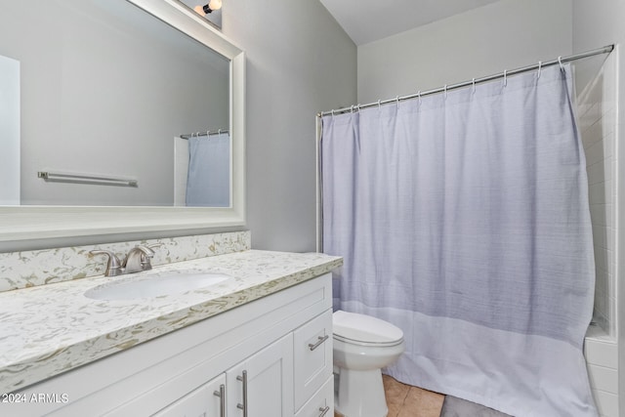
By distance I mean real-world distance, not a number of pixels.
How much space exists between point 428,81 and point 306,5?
1152mm

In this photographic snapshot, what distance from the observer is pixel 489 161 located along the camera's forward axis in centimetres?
159

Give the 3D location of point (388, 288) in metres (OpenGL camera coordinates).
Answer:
(0.48, -0.51, -1.86)

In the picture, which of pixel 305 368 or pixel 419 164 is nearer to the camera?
pixel 305 368

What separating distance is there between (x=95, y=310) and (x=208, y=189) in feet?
2.61

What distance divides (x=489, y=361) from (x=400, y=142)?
1347mm

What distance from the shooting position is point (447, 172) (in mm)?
1694

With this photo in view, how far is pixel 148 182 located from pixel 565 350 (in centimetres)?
204

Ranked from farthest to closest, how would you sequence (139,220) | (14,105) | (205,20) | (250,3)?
(250,3)
(205,20)
(139,220)
(14,105)

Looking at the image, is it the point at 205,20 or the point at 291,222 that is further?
the point at 291,222

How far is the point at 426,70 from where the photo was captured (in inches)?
96.3

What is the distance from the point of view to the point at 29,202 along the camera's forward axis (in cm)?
81

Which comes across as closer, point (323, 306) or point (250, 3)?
point (323, 306)

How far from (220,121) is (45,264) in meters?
0.87

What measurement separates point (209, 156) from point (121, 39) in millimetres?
516

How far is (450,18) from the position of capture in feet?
7.63

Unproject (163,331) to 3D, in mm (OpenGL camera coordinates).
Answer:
(-289, -239, -565)

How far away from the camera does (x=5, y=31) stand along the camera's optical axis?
2.60ft

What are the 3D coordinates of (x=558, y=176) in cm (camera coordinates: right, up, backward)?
(119, 16, -142)

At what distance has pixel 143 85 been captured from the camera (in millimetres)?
1114

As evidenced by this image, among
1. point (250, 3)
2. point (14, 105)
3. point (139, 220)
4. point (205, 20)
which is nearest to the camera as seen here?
point (14, 105)

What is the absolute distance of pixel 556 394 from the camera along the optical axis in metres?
1.43

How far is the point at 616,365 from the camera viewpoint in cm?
131
